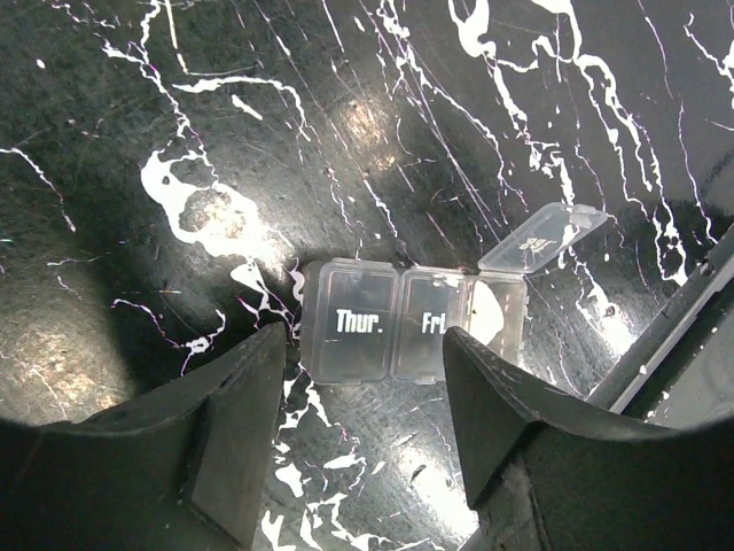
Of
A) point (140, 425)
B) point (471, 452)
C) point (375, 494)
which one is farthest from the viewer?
point (375, 494)

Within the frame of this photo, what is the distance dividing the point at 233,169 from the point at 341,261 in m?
0.046

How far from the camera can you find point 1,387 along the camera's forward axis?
122 millimetres

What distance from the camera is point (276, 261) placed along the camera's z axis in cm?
15.2

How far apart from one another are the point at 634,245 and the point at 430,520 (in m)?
0.171

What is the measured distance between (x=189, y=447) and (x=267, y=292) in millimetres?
81

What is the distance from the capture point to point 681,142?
242 millimetres

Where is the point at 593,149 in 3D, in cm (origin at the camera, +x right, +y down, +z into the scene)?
(10.8, -6.2, 21.2)

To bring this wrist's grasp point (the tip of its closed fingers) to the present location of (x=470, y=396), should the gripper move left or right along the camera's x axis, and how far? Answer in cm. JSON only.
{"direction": "right", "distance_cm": 2.8}

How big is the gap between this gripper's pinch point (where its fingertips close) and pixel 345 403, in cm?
3.3

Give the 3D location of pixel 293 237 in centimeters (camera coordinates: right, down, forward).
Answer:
(-2.6, -1.5, 15.3)

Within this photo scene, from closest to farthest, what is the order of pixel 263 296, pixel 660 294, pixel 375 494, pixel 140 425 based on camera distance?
1. pixel 140 425
2. pixel 263 296
3. pixel 375 494
4. pixel 660 294

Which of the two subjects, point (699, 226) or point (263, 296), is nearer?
point (263, 296)

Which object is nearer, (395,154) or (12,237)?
(12,237)

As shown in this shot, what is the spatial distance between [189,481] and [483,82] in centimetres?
17.4

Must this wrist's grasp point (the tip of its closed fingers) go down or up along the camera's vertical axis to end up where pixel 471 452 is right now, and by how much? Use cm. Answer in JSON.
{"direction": "down", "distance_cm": 2.4}

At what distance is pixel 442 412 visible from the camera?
0.188 metres

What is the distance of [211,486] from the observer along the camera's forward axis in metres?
0.084

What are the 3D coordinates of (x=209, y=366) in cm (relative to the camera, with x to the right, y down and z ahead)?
(-3.8, 2.1, 10.6)

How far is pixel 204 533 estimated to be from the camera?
3.19 inches

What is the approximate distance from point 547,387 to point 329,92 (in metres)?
0.118

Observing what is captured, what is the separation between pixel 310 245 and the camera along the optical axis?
0.513ft

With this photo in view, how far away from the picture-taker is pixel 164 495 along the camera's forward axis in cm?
6.5

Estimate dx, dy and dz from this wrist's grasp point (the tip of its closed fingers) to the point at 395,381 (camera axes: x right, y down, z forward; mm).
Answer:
(12, 21, 27)

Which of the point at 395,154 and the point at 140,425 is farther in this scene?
the point at 395,154

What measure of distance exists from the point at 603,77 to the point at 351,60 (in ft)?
0.432

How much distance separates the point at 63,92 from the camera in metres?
0.122
